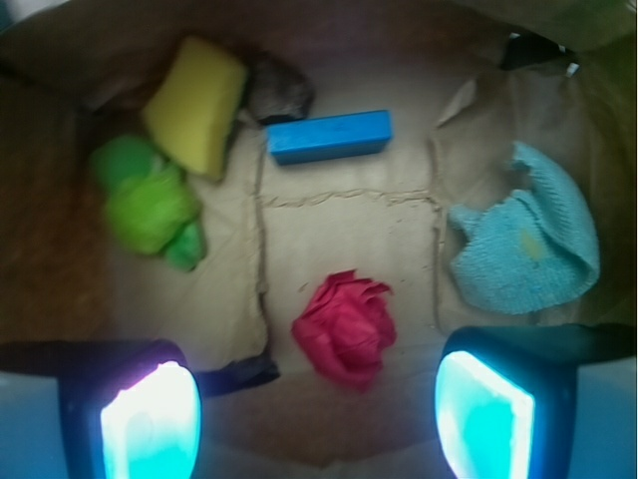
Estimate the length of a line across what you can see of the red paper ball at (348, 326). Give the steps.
Actual size: about 5.0 cm
Opposite edges: (319, 374), (377, 281)
Size in pixels = sqrt((377 - 319)^2 + (374 - 281)^2) = 110 px
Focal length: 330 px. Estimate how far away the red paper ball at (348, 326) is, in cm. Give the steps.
Distance = focal length * actual size / size in pixels = 330 * 5.0 / 110 = 15.0 cm
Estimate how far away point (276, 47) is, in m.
0.163
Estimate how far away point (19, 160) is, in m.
0.125
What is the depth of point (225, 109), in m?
0.153
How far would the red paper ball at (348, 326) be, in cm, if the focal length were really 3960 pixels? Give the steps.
Distance = focal length * actual size / size in pixels = 3960 * 5.0 / 110 = 180.0 cm
